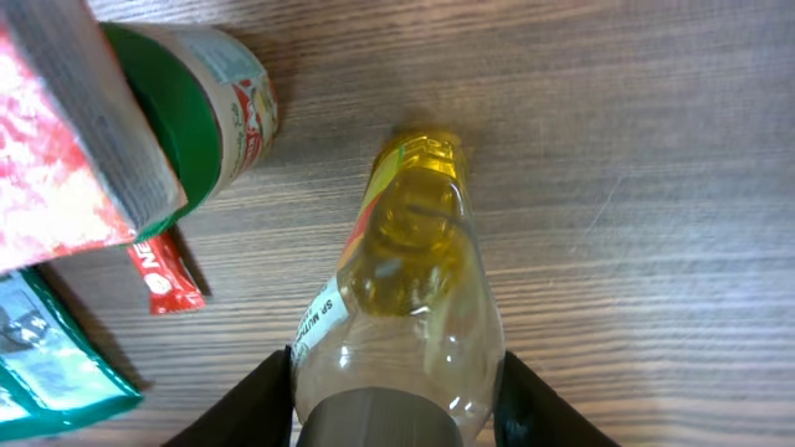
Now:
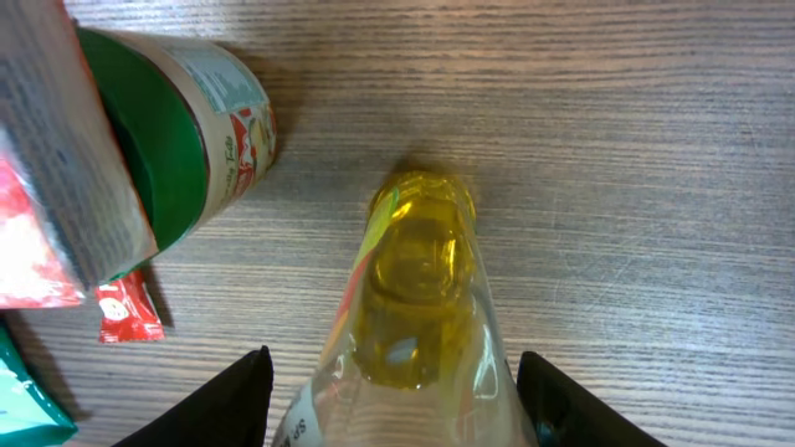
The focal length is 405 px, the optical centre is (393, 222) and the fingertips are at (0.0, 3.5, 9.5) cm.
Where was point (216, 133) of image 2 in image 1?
[222, 101]
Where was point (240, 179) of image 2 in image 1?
[249, 143]
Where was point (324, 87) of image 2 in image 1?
[314, 53]
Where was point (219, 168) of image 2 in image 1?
[229, 132]
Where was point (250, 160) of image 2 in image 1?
[256, 126]
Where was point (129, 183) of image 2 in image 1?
[157, 142]
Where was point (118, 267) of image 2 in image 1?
[158, 213]
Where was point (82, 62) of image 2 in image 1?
[107, 45]
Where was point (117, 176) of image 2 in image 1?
[146, 137]
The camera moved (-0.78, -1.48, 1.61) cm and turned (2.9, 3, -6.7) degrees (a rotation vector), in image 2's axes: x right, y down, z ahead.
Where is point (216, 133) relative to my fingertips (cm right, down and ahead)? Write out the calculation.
Same point in image 1: (222, 101)
Lens distortion: small
Without the rotation = (222, 101) rotated by (-2.9, -3, 6.7) degrees = (214, 100)
Disparity in y = 100 − 133 = -33 px
Pixels from centre = 100 − 222 = -122 px
Depth = (focal length × move down − pixels from centre × move ahead) ÷ disparity = (405 × (-1.48) − (-122) × 1.61) ÷ (-33) = (-599.4 − (-196.42)) ÷ (-33) = -402.98 ÷ (-33) = 12.2 cm
Right of the camera = (x − centre x) × depth ÷ focal length = (216 − 393) × 12.2 ÷ 405 = -5.3 cm
Down from the camera = (y − centre y) × depth ÷ focal length = (133 − 222) × 12.2 ÷ 405 = -2.7 cm
Offset = (right, down, depth) − fingertips = (-5.3, -2.7, 12.2) − (0.0, 3.5, 9.5) = (-5.3, -6.2, 2.7) cm
Between the fingers? no
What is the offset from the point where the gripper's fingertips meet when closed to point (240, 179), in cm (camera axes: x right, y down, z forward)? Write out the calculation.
Same point in image 1: (249, 143)
Lens distortion: small
Without the rotation = (249, 143) rotated by (-2.9, -3, 6.7) degrees = (235, 145)
Disparity in y = 145 − 179 = -34 px
Pixels from centre = 145 − 222 = -77 px
Depth = (focal length × move down − pixels from centre × move ahead) ÷ disparity = (405 × (-1.48) − (-77) × 1.61) ÷ (-34) = (-599.4 − (-123.97)) ÷ (-34) = -475.43 ÷ (-34) = 14.0 cm
Right of the camera = (x − centre x) × depth ÷ focal length = (240 − 393) × 14.0 ÷ 405 = -5.3 cm
Down from the camera = (y − centre y) × depth ÷ focal length = (179 − 222) × 14.0 ÷ 405 = -1.5 cm
Offset = (right, down, depth) − fingertips = (-5.3, -1.5, 14.0) − (0.0, 3.5, 9.5) = (-5.3, -5.0, 4.5) cm
Between the fingers? no
